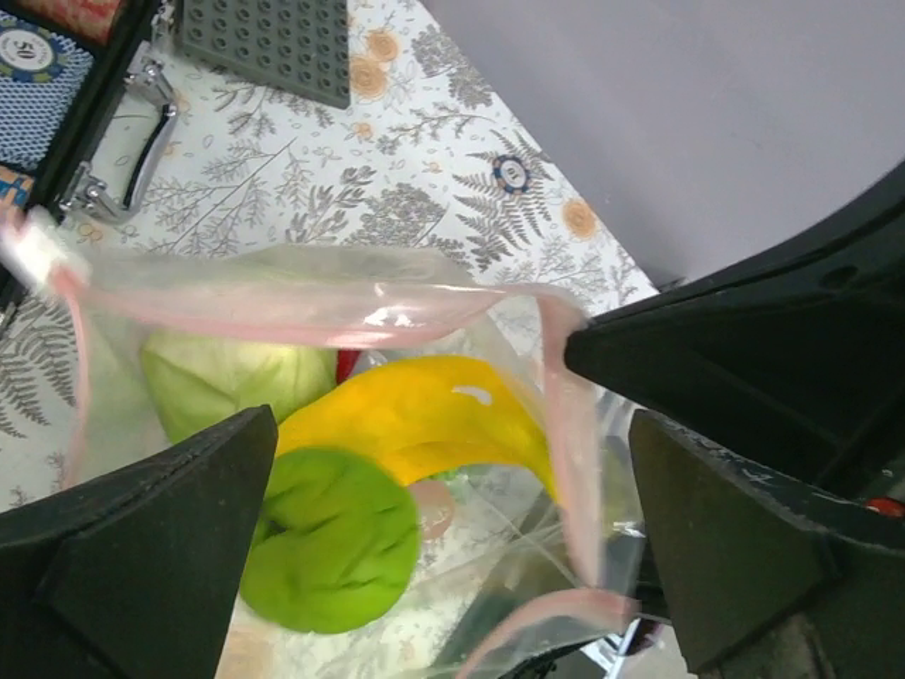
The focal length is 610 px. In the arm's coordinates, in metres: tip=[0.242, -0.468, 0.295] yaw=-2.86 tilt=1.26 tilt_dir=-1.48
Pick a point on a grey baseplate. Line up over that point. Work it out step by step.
Grey baseplate: pixel (273, 38)
Spot straight below the gripper: (226, 500)
Gap right in the image ≈ -0.012 m (as if seen from straight overhead; perspective puts the point's pixel right of the landing spot)
Gap up in the image ≈ 0.332 m
Image right, in the arm's axes = (cos(yaw), sin(yaw)) = (cos(-2.86), sin(-2.86)) = (-0.961, -0.278)
Image up, in the arm's axes = (-sin(yaw), cos(yaw)) = (0.278, -0.961)
Move = gap right × image right + gap up × image up = -0.012 × (-0.961, -0.278) + 0.332 × (0.278, -0.961) = (0.104, -0.316) m
Goal = tip + move = (0.242, -0.468) + (0.104, -0.316) = (0.346, -0.784) m
Length of the move = √(0.104² + (-0.316)²) = 0.333 m
Lined up already (within 0.02 m)? 0.333 ≥ 0.02, so no
